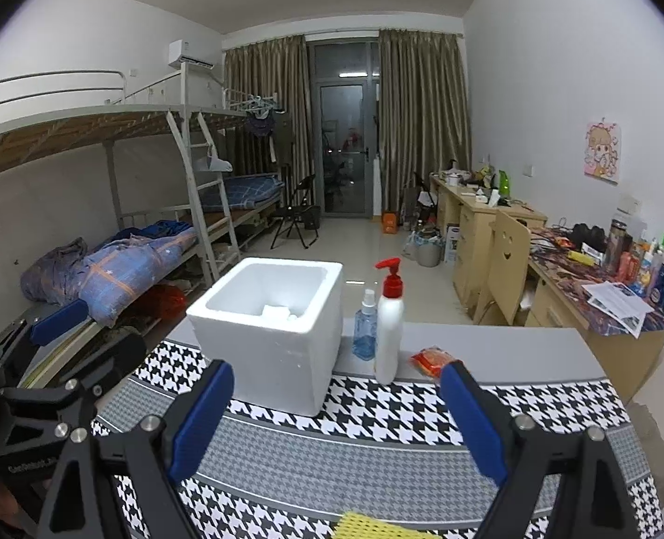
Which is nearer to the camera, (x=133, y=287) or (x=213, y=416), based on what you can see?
(x=213, y=416)

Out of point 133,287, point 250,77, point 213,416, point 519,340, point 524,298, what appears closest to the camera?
point 213,416

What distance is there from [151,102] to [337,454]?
331.3 cm

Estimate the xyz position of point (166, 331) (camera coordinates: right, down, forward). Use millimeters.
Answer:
(-1143, 413, 1704)

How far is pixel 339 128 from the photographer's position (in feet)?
11.755

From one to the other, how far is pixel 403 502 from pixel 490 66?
3.378m

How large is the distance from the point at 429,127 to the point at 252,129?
216.6 centimetres

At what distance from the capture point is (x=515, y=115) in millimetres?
1804

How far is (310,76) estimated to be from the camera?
10.687ft

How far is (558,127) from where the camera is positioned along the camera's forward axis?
1212 mm

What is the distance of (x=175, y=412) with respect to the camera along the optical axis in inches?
2.89

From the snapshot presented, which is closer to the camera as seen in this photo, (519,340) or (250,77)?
(519,340)

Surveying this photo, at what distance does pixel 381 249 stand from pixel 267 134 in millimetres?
1738

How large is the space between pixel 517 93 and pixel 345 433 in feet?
8.658

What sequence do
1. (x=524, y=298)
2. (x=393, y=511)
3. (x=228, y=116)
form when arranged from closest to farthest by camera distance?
(x=393, y=511), (x=524, y=298), (x=228, y=116)

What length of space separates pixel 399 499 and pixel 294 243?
3.025m

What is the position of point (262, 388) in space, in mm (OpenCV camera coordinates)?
(-96, 161, 357)

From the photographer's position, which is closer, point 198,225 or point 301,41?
point 198,225

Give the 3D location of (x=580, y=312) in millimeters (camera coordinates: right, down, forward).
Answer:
(661, 103, 540)

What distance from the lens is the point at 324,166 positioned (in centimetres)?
384.4

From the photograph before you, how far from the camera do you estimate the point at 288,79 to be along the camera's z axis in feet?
10.485

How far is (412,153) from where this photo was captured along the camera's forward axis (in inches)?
132.45

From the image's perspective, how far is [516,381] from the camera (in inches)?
15.13
